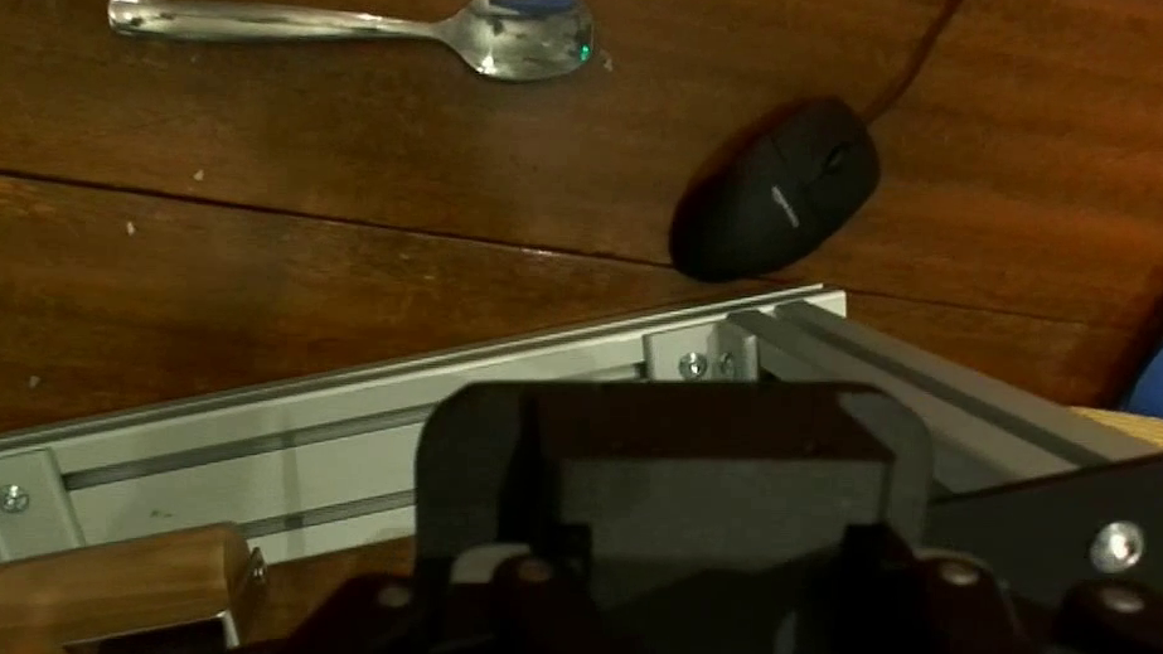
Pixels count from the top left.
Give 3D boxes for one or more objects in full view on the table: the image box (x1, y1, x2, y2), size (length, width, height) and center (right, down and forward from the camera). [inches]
1. black computer mouse: [670, 97, 879, 281], [4.1, 2.2, 1.3], [3.6, -2.4, 18.3] in

